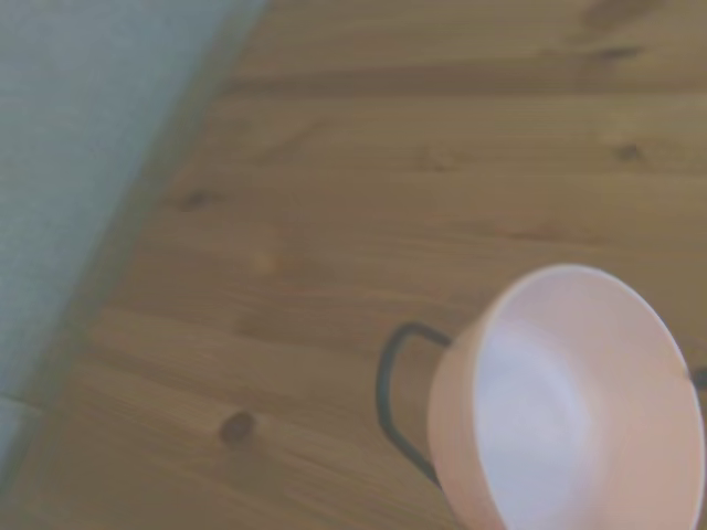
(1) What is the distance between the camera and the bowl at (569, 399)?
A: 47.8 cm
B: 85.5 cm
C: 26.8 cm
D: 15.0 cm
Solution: C: 26.8 cm
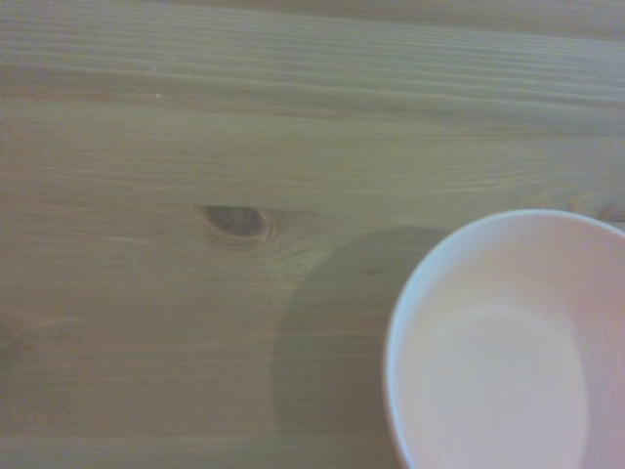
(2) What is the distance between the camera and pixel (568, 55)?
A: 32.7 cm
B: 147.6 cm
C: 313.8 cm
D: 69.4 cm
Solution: A: 32.7 cm
